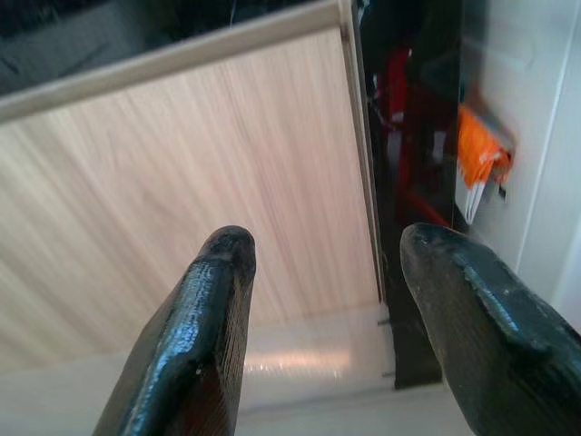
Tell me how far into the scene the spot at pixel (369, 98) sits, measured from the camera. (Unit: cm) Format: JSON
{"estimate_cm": 38.5}
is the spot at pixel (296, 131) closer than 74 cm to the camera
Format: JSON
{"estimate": true}
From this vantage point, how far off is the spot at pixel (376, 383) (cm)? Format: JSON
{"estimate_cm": 83.4}
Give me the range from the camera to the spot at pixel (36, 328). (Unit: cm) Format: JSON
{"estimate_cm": 60.4}
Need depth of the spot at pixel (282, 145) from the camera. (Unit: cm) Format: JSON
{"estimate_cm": 41.5}
